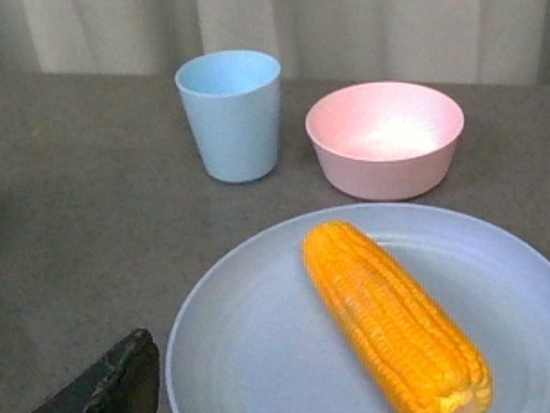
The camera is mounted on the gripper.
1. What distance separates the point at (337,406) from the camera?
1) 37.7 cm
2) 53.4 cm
1)
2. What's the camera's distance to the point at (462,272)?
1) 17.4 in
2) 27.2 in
1)
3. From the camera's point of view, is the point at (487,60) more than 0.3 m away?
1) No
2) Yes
2)
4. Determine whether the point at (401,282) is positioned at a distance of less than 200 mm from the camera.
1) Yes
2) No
2)
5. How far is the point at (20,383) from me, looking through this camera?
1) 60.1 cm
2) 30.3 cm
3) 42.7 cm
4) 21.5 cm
3)
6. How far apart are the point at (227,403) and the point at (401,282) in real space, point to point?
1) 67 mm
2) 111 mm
2)
